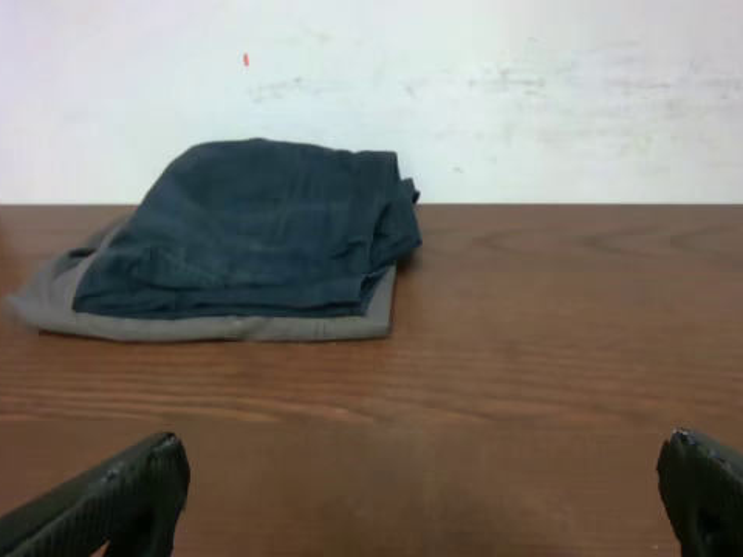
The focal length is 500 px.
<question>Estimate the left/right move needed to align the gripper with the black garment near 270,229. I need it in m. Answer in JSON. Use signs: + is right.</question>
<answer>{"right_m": -0.140}</answer>
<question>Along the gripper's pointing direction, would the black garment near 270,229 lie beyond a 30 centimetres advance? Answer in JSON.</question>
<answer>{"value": true}</answer>
